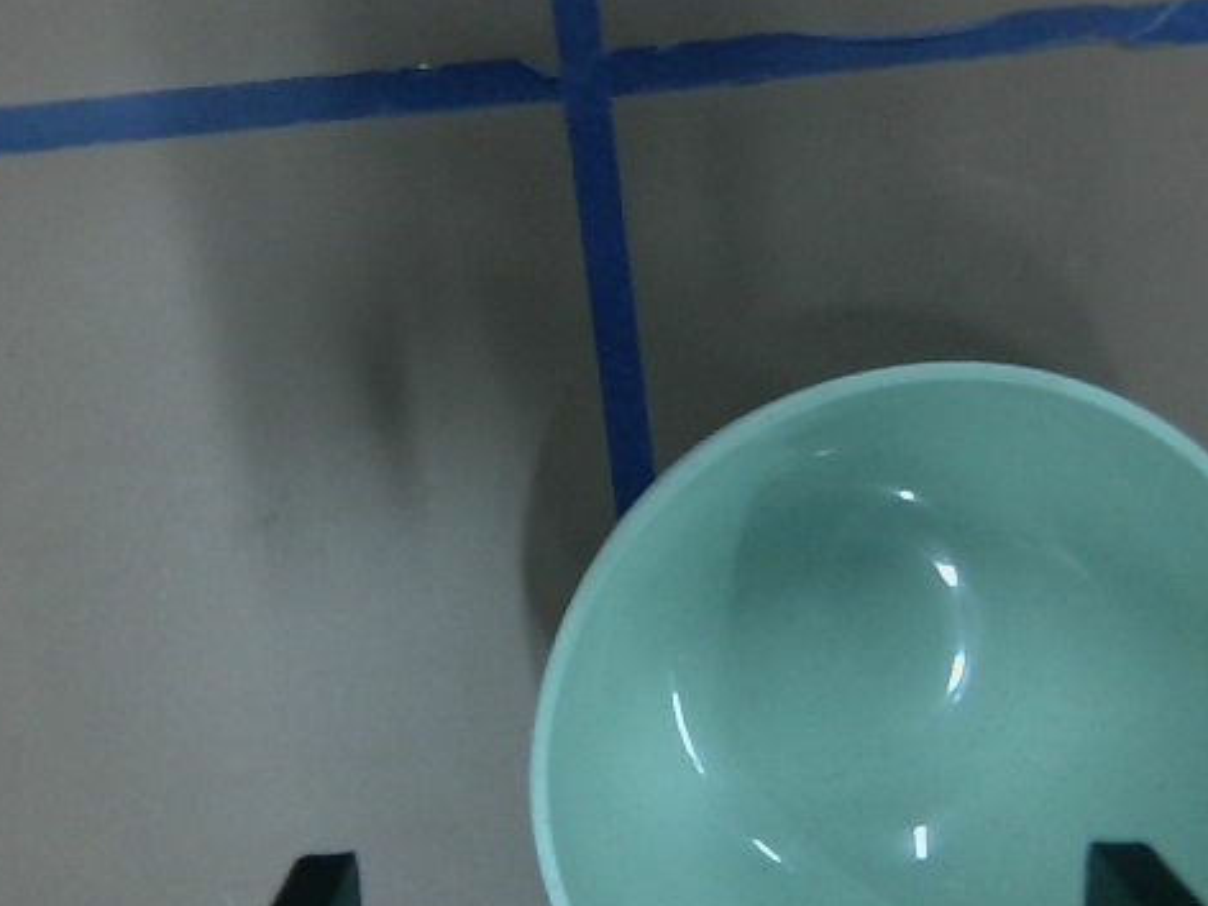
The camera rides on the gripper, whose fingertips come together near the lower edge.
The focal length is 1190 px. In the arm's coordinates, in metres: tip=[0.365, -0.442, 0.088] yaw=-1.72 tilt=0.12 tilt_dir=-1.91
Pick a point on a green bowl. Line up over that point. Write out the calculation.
Green bowl: at (943, 625)
Going straight down, the gripper lands at: (638, 673)
Gap right in the picture ~ 0.067 m
Gap up in the picture ~ 0.005 m
Picture right, in the arm's axes = (cos(yaw), sin(yaw)) = (cos(-1.72), sin(-1.72)) = (-0.149, -0.989)
Picture up, in the arm's axes = (-sin(yaw), cos(yaw)) = (0.989, -0.149)
Move = gap right * picture right + gap up * picture up = 0.067 * (-0.149, -0.989) + 0.005 * (0.989, -0.149) = (-0.005, -0.067) m
Goal = tip + move = (0.365, -0.442) + (-0.005, -0.067) = (0.360, -0.509) m
Length of the move = sqrt((-0.005)**2 + (-0.067)**2) = 0.067 m
Lined up to begin with (within 0.02 m)? 0.067 >= 0.02, so no
